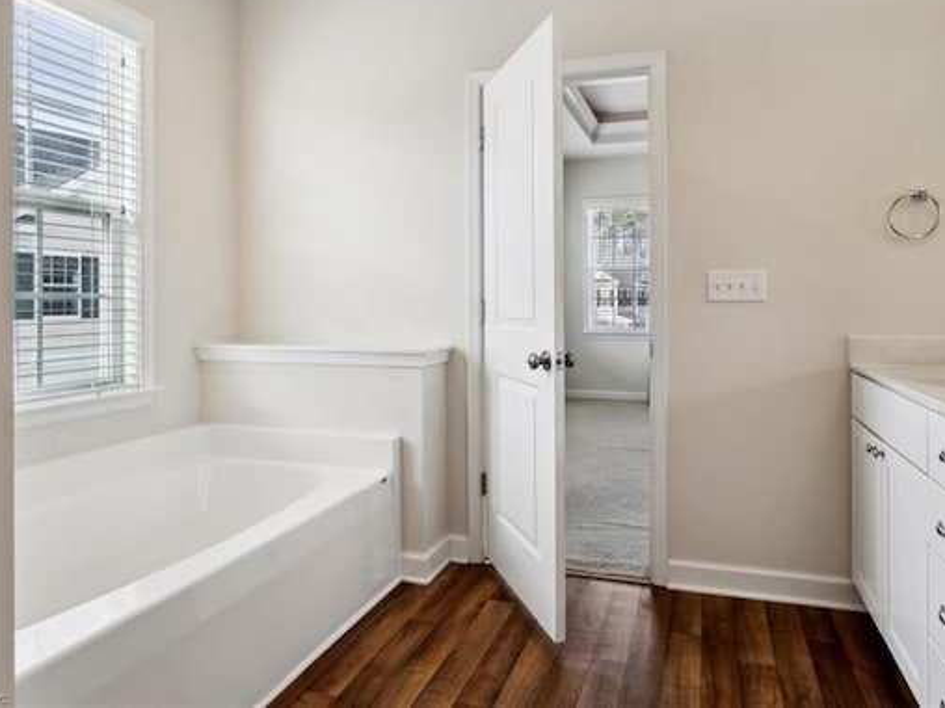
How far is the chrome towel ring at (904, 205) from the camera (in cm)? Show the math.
Edges: (885, 215), (941, 215)
Actual span ≈ 20.2 cm
Span in the image = 941 − 885 = 56 px
Focal length ≈ 610 px
Distance from the camera = focal length × actual span ÷ span in the image = 610 × 20.2 ÷ 56 = 220.0 cm
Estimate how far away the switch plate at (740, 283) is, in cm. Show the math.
Edges: (706, 285), (766, 285)
Actual span ≈ 23.1 cm
Span in the image = 766 − 706 = 60 px
Distance from the camera = focal length × actual span ÷ span in the image = 610 × 23.1 ÷ 60 = 234.8 cm
